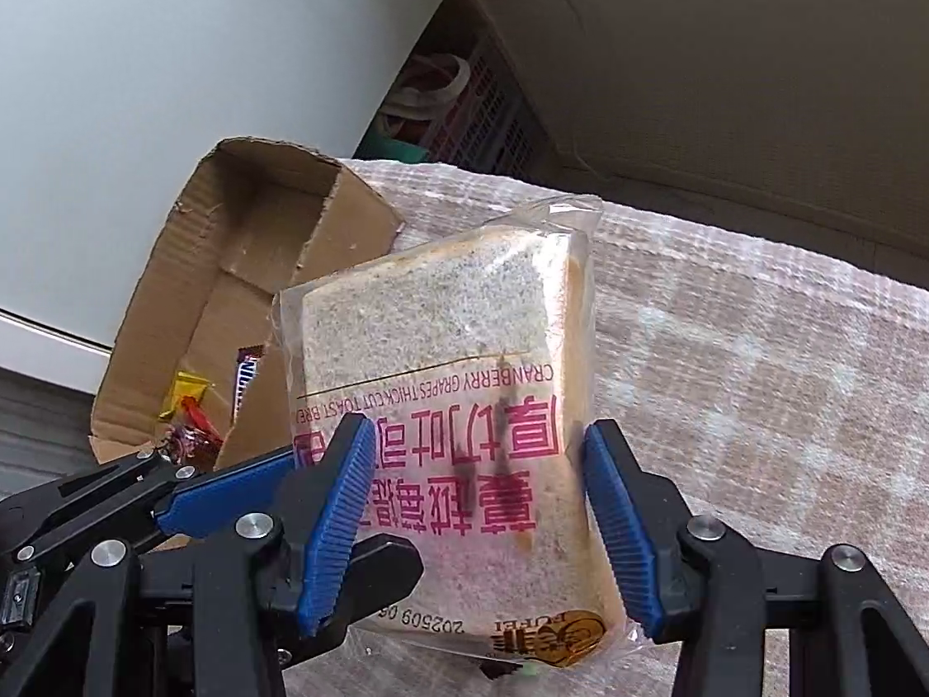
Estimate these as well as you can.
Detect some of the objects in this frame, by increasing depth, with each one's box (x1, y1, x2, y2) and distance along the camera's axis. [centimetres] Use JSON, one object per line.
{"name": "brown cardboard box", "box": [91, 138, 402, 464], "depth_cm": 36.7}
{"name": "plastic basket", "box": [420, 35, 545, 177], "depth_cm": 81.7}

